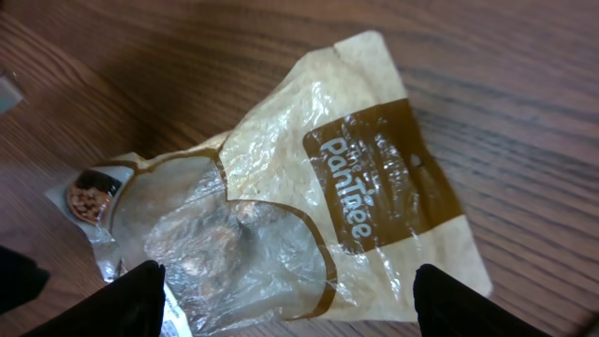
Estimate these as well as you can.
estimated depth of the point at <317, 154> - 162 mm
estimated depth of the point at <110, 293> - 71 mm
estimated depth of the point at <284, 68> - 191 mm
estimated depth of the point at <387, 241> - 155 mm
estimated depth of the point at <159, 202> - 180 mm
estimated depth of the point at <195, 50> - 211 mm
